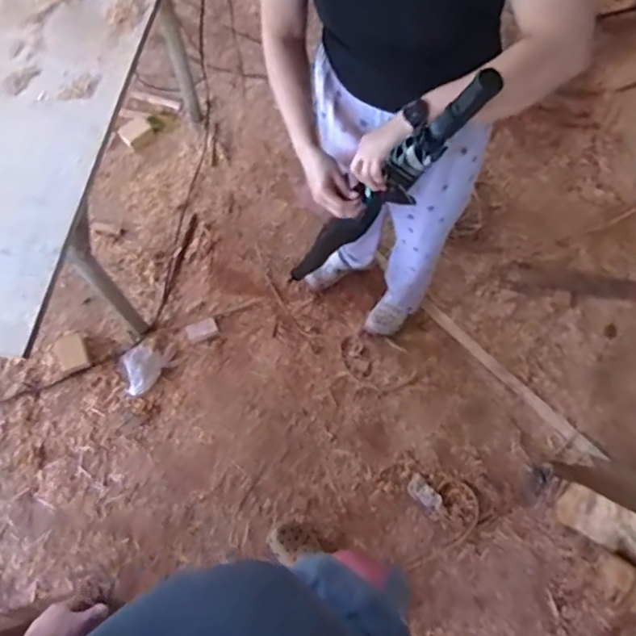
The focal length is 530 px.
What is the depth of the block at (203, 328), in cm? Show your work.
Opposite edges: (186, 337), (217, 324)
Real size ≈ 10.3 cm
Size in pixels = √((217 - 186)² + (337 - 324)²) = 34 px
Distance = focal length × real size / size in pixels = 530 × 10.3 / 34 = 160.6 cm
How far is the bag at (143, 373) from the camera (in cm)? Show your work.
Opposite edges: (139, 344), (139, 396)
Real size ≈ 15.6 cm
Size in pixels = 396 - 344 = 52 px
Distance = focal length × real size / size in pixels = 530 × 15.6 / 52 = 159.0 cm
